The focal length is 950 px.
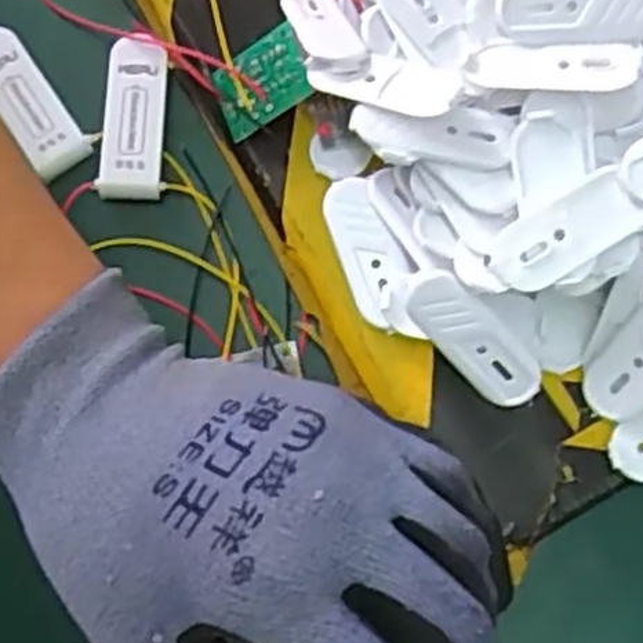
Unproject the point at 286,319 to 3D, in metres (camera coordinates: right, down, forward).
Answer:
(-0.012, -0.001, 0.310)

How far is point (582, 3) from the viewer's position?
26.1 cm

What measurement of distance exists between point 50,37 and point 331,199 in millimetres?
124

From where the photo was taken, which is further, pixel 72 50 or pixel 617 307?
pixel 72 50

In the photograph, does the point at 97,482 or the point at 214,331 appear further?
the point at 214,331

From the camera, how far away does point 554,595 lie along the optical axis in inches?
11.65

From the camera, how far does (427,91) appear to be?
0.268 m

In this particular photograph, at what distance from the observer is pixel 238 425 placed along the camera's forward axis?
24.6 centimetres

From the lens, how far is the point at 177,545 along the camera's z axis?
23.0cm

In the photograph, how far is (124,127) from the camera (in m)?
0.317

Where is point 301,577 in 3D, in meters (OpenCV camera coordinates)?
(-0.005, 0.057, 0.221)

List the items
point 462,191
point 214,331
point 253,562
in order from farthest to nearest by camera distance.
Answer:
point 214,331 > point 462,191 > point 253,562

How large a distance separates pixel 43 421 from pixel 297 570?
0.264 ft

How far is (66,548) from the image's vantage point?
0.811ft

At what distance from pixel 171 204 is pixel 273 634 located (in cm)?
15.2

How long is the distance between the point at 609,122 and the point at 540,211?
32mm

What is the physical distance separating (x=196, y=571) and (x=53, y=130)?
16.0 centimetres

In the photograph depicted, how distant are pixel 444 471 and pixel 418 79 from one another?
111mm

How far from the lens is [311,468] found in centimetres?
23.5

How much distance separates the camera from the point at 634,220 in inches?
10.32

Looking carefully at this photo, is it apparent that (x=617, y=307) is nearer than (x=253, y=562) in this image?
No

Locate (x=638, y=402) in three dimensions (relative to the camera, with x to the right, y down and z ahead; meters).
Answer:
(0.092, 0.023, 0.280)

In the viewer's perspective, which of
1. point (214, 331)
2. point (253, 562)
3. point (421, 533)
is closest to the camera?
point (253, 562)
